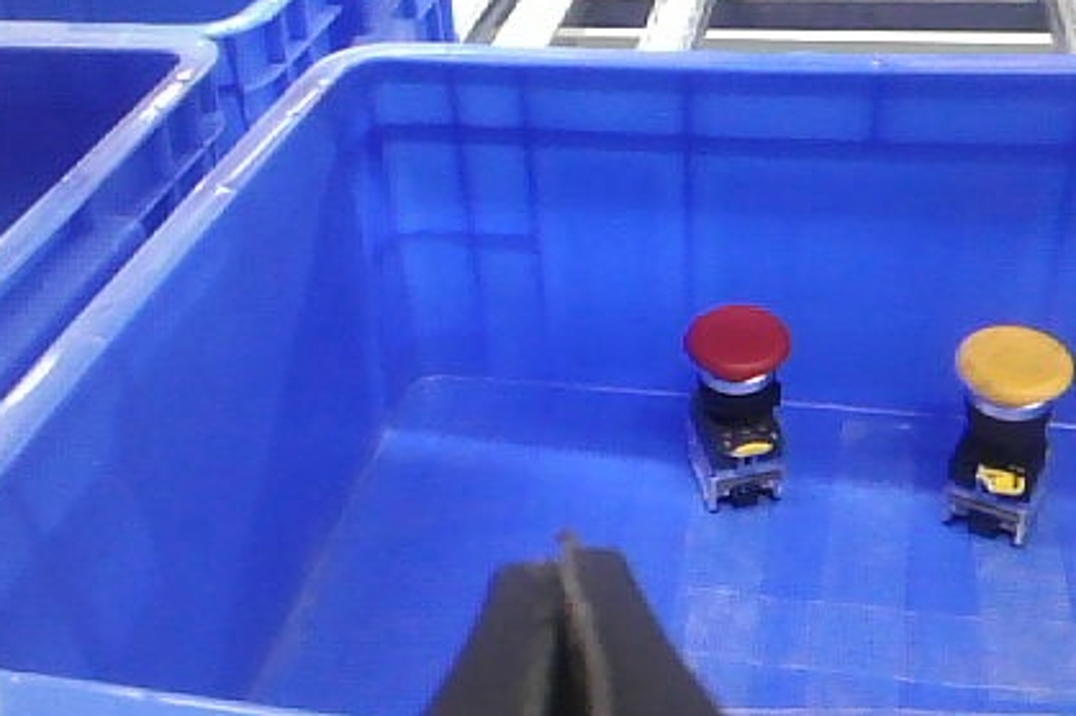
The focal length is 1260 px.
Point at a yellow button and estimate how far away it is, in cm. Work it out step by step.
Position in the image: (1010, 363)
Edge pixels: (956, 366), (1074, 366)
Size in the image = 1074 - 956 = 118 px
Physical size ~ 3.9 cm
Distance = focal length * physical size / size in the image = 1260 * 3.9 / 118 = 41.6 cm
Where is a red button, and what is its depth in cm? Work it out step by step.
Position in the image: (735, 342)
Edge pixels: (684, 343), (789, 343)
Size in the image = 789 - 684 = 105 px
Physical size ~ 3.8 cm
Distance = focal length * physical size / size in the image = 1260 * 3.8 / 105 = 45.6 cm
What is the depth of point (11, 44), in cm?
53.1
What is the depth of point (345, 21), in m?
0.63
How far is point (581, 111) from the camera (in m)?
0.49
